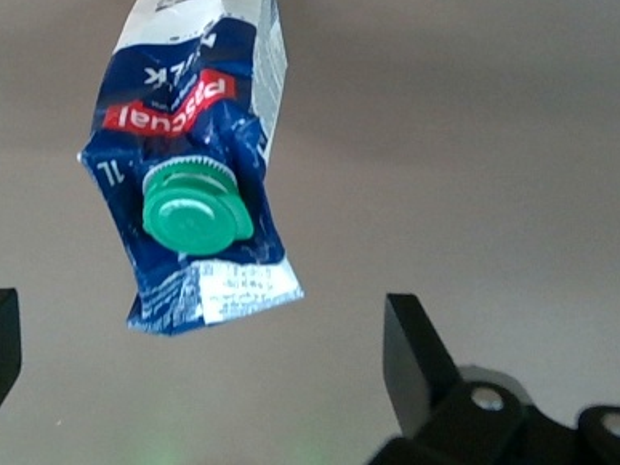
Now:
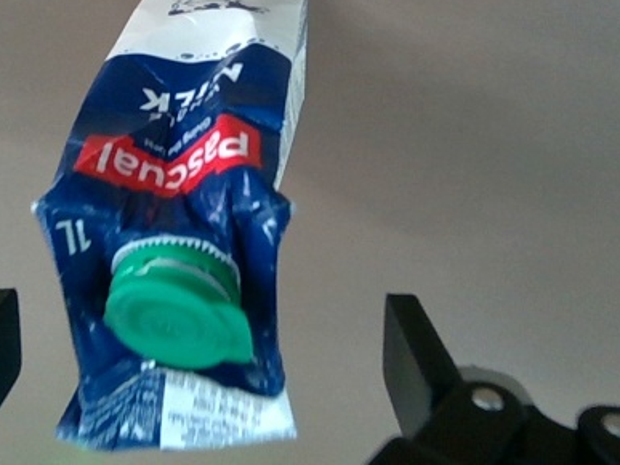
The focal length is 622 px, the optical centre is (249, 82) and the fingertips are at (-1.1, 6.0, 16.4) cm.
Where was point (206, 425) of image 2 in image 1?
[235, 299]
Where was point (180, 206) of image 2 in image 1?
[183, 138]
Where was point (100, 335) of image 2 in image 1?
[143, 241]
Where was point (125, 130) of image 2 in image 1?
[136, 98]
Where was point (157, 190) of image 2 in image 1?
[166, 133]
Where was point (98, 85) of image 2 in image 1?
[110, 72]
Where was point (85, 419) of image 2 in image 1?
[145, 306]
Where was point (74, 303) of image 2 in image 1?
[121, 220]
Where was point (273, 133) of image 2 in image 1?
[245, 78]
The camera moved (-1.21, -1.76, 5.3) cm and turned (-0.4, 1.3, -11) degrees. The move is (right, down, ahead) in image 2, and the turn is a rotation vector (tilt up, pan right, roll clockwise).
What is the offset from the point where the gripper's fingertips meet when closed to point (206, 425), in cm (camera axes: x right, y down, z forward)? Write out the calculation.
Same point in image 1: (235, 299)
Lens distortion: small
Corrected for the turn = (235, 299) rotated by (0.4, -1.3, 11) degrees = (180, 286)
Shift in y = 286 − 425 = -139 px
Pixels from centre = 286 − 82 = 204 px
Depth = (focal length × move down − pixels from centre × move ahead) / shift = (622 × (-1.76) − 204 × 5.3) / (-139) = (-1094.72 − 1081.2) / (-139) = -2175.92 / (-139) = 15.7 cm
Right of the camera = (x − centre x) × depth / focal length = (206 − 249) × 15.7 / 622 = -1.1 cm
Down from the camera = (y − centre y) × depth / focal length = (425 − 82) × 15.7 / 622 = 8.7 cm
Offset = (right, down, depth) − fingertips = (-1.1, 8.7, 15.7) − (-1.1, 6.0, 16.4) = (0.0, 2.7, -0.7) cm
Would the fingertips close on that exact spot? no
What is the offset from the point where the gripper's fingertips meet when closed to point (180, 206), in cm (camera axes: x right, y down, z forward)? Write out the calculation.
Same point in image 1: (183, 138)
Lens distortion: small
Corrected for the turn = (183, 138) rotated by (0.4, -1.3, 11) degrees = (160, 119)
Shift in y = 119 − 206 = -87 px
Pixels from centre = 119 − 82 = 37 px
Depth = (focal length × move down − pixels from centre × move ahead) / shift = (622 × (-1.76) − 37 × 5.3) / (-87) = (-1094.72 − 196.1) / (-87) = -1290.82 / (-87) = 14.8 cm
Right of the camera = (x − centre x) × depth / focal length = (180 − 249) × 14.8 / 622 = -1.6 cm
Down from the camera = (y − centre y) × depth / focal length = (206 − 82) × 14.8 / 622 = 3.0 cm
Offset = (right, down, depth) − fingertips = (-1.6, 3.0, 14.8) − (-1.1, 6.0, 16.4) = (-0.5, -3.0, -1.6) cm
Would the fingertips close on that exact spot? no
